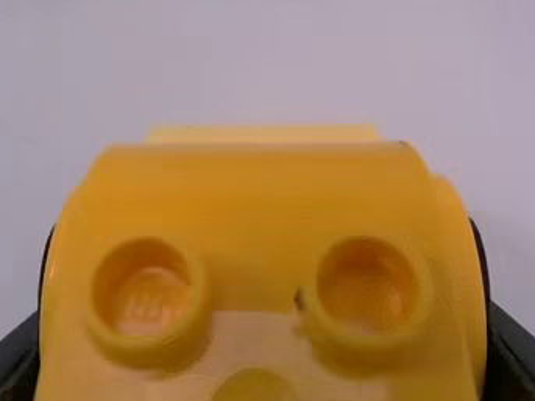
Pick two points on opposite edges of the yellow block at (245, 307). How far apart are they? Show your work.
True size ≈ 5.3 cm
Edges: (42, 307), (482, 307)
Apparent size = 482 - 42 = 440 px
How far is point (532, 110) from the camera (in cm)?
13.1
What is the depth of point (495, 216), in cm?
11.7
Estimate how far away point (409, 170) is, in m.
0.076
